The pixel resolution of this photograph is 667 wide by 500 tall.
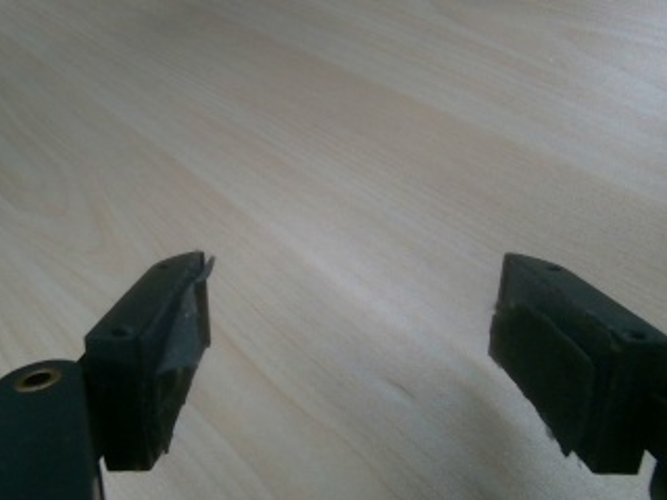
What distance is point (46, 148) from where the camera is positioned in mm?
202

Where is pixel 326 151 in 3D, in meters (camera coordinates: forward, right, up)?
(0.180, -0.003, 0.039)

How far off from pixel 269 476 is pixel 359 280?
0.06 m

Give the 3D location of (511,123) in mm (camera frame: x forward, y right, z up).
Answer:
(175, 67, 48)

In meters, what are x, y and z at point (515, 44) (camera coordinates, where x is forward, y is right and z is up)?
(0.196, 0.077, 0.087)

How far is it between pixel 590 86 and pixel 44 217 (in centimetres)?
22.5

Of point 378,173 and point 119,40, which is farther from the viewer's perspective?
point 119,40

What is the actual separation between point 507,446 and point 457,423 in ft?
0.04

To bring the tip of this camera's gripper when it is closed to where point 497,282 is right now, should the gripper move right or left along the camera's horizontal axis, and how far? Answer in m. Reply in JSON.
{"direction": "right", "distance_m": 0.048}

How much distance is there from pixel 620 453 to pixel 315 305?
0.300 ft

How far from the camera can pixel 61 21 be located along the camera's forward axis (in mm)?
257

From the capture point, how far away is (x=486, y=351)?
13.4cm

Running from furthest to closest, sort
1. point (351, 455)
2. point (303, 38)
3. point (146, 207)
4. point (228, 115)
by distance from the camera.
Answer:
point (303, 38) → point (228, 115) → point (146, 207) → point (351, 455)

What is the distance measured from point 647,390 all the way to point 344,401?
0.258 ft

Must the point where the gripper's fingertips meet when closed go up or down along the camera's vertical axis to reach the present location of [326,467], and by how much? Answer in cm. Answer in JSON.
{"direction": "down", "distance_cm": 5.1}

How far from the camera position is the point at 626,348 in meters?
0.07

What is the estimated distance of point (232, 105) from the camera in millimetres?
201

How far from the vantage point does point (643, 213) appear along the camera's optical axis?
15.0 cm

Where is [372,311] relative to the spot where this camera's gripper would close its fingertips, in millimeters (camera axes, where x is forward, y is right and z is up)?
(31, 9, -11)

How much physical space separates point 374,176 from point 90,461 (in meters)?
0.14

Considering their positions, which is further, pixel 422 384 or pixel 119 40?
pixel 119 40

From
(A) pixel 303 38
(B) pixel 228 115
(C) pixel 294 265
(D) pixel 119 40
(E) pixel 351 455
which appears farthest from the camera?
(D) pixel 119 40

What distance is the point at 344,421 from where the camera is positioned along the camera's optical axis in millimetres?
128

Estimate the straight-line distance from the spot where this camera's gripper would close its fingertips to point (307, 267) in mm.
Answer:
44

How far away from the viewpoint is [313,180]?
0.17m

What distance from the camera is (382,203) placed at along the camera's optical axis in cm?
16.4
